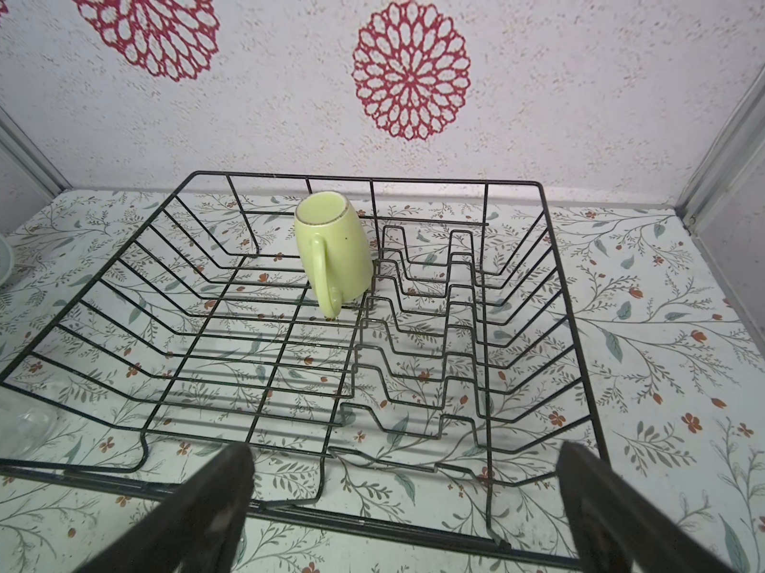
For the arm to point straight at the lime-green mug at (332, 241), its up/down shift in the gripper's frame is 29 mm down.
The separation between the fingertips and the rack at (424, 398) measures 257 mm.
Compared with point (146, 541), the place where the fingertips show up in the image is higher.
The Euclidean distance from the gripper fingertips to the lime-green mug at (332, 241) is 271 mm.
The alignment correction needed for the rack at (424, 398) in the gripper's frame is 17 mm right and 170 mm down.
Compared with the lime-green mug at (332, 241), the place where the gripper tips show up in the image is lower.
